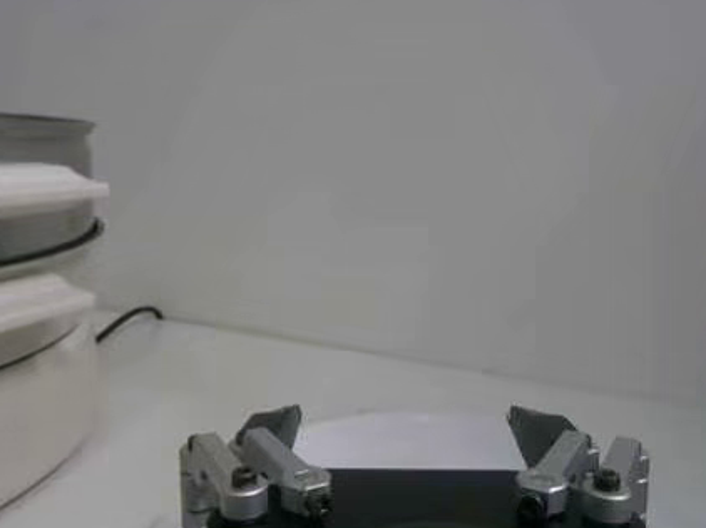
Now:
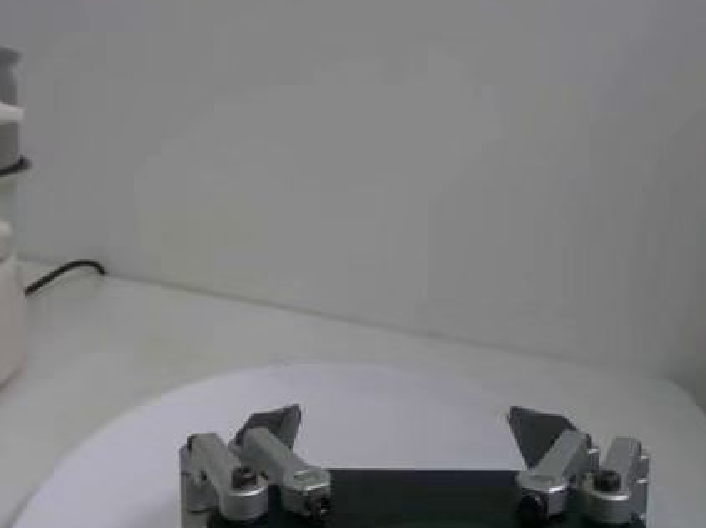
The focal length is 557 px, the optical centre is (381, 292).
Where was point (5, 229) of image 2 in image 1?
[89, 299]
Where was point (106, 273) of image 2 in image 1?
[163, 317]
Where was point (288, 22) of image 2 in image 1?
[335, 68]
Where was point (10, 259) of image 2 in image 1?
[86, 322]
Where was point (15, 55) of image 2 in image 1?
[91, 125]
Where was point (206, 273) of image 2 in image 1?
[261, 314]
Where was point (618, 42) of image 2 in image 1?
[670, 69]
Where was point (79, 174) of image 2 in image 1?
[136, 224]
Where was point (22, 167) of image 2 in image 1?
[97, 232]
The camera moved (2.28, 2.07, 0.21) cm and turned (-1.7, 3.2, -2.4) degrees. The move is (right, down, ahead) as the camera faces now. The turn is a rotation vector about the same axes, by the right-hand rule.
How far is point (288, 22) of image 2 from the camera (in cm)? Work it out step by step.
Match in image 1: (335, 68)
Lens distortion: small
Without the rotation = (335, 68) rotated by (1.7, -3.2, 2.4) degrees = (313, 45)
Parallax in x = 313 - 288 = 25 px
Pixels from centre = 313 - 381 = -68 px
Depth = (focal length × move right - pixels from centre × move ahead) / parallax = (557 × 2.28 - (-68) × 0.21) / 25 = (1269.96 - (-14.28)) / 25 = 1284.24 / 25 = 51.4 cm
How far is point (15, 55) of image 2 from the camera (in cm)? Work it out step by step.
Match in image 1: (91, 125)
Lens distortion: small
Without the rotation = (91, 125) rotated by (1.7, -3.2, 2.4) degrees = (55, 88)
Parallax in x = 55 - 15 = 40 px
Pixels from centre = 55 - 381 = -326 px
Depth = (focal length × move right - pixels from centre × move ahead) / parallax = (557 × 2.28 - (-326) × 0.21) / 40 = (1269.96 - (-68.46)) / 40 = 1338.42 / 40 = 33.5 cm
